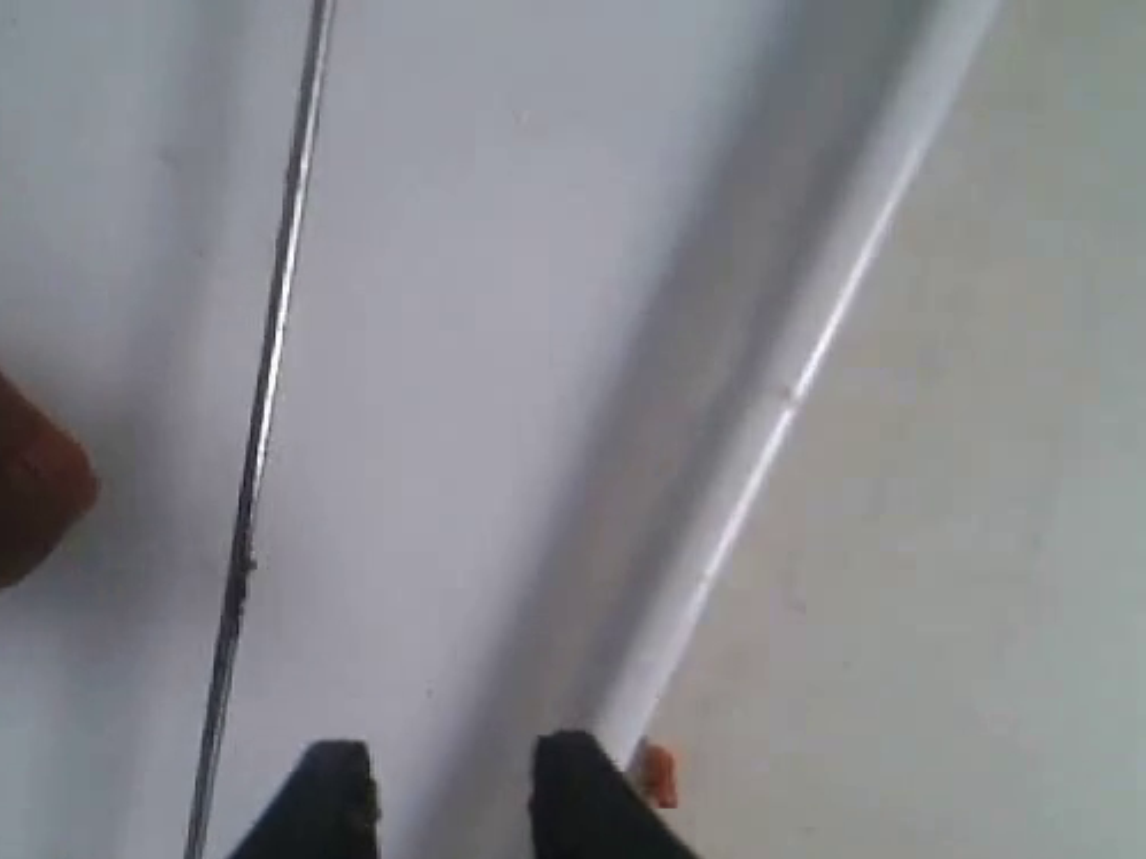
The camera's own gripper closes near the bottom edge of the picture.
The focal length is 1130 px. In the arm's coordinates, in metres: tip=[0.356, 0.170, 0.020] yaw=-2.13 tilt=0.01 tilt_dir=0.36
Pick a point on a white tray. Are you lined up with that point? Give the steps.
White tray: pixel (600, 219)
Where the gripper would land: (445, 668)
Offset right in the image: about 0.017 m
Offset up in the image: about 0.059 m
Image right, in the arm's axes = (cos(yaw), sin(yaw)) = (cos(-2.13), sin(-2.13)) = (-0.531, -0.848)
Image up, in the arm's axes = (-sin(yaw), cos(yaw)) = (0.848, -0.531)
Move = offset right * image right + offset up * image up = 0.017 * (-0.531, -0.848) + 0.059 * (0.848, -0.531) = (0.041, -0.046) m
New position = tip + move = (0.356, 0.170) + (0.041, -0.046) = (0.397, 0.124) m
Length of the move = sqrt(0.041^2 + (-0.046)^2) = 0.062 m
Lined up (within 0.02 m)? 0.062 >= 0.02, so no
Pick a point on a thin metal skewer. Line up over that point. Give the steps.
Thin metal skewer: pixel (308, 93)
Where the gripper would land: (445, 668)
Offset right in the image: about -0.018 m
Offset up in the image: about 0.072 m
Image right, in the arm's axes = (cos(yaw), sin(yaw)) = (cos(-2.13), sin(-2.13)) = (-0.531, -0.848)
Image up, in the arm's axes = (-sin(yaw), cos(yaw)) = (0.848, -0.531)
Move = offset right * image right + offset up * image up = -0.018 * (-0.531, -0.848) + 0.072 * (0.848, -0.531) = (0.071, -0.023) m
New position = tip + move = (0.356, 0.170) + (0.071, -0.023) = (0.427, 0.147) m
Length of the move = sqrt(0.071^2 + (-0.023)^2) = 0.075 m
Already lined up (within 0.02 m)? 0.075 >= 0.02, so no
